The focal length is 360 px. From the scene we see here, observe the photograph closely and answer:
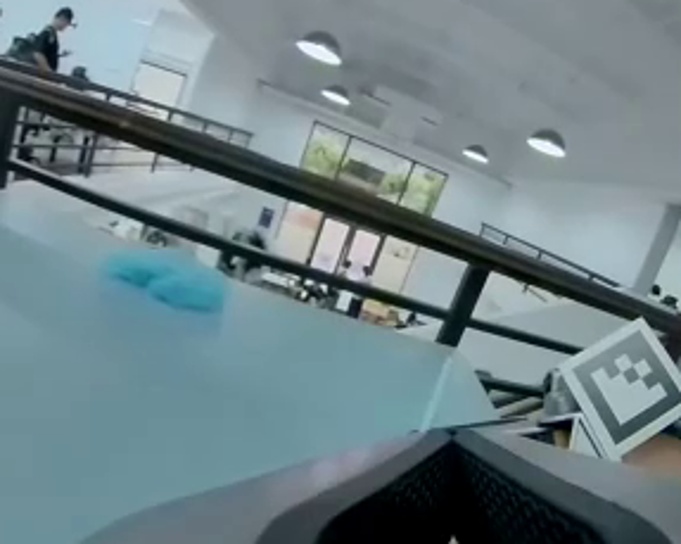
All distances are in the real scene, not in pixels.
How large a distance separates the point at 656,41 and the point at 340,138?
4812mm

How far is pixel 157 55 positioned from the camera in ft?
15.634

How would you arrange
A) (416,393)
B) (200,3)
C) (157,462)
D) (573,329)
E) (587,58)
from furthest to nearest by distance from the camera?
1. (200,3)
2. (587,58)
3. (573,329)
4. (416,393)
5. (157,462)

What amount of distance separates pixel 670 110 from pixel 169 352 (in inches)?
199.66

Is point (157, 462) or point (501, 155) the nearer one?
point (157, 462)

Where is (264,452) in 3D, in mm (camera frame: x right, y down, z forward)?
(-89, 194, 383)

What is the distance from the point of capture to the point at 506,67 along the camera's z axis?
4.041 metres

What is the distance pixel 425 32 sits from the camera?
13.499 ft

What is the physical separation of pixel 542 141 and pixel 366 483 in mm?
4549

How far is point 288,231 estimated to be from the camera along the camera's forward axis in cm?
753.1

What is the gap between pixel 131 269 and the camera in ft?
2.013

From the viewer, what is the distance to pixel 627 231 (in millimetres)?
3490

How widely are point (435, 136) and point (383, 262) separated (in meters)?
2.842

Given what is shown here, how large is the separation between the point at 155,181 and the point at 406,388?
16.733 ft

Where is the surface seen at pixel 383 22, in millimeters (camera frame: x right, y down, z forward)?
(410, -3399, 4285)

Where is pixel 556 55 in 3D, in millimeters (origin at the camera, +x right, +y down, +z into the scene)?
(2442, -2636, 3312)

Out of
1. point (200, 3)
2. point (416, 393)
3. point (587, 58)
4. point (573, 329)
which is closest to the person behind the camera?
point (416, 393)

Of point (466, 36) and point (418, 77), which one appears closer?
point (466, 36)

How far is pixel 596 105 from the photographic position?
149.80 inches

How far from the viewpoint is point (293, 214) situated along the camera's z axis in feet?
24.554

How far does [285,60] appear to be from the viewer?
5617mm

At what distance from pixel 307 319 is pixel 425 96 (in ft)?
18.236
